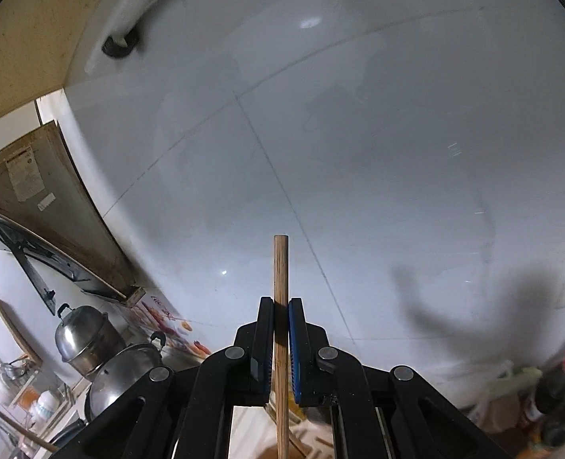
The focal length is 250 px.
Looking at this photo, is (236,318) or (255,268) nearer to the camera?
(255,268)

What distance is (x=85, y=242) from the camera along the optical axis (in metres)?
0.356

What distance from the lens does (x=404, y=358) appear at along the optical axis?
0.239 metres

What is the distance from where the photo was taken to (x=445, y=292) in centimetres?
17.4

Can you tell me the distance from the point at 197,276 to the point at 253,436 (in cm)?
37.9

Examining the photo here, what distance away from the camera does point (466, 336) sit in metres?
0.184

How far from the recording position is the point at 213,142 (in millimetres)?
196

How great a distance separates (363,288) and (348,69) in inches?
7.04

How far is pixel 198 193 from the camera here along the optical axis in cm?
23.6

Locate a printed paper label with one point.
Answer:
(24,176)

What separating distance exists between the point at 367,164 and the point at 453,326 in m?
0.181

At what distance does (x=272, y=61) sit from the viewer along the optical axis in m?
0.139

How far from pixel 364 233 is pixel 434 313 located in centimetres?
11.0

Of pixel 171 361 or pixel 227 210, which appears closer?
pixel 227 210

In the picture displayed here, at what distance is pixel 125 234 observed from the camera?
0.373 m

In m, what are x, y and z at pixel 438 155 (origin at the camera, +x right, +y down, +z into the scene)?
(0.098, -0.048, 0.128)

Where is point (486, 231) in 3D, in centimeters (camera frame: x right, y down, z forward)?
(14.9, -0.1, 13.3)

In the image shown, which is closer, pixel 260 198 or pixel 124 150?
pixel 260 198
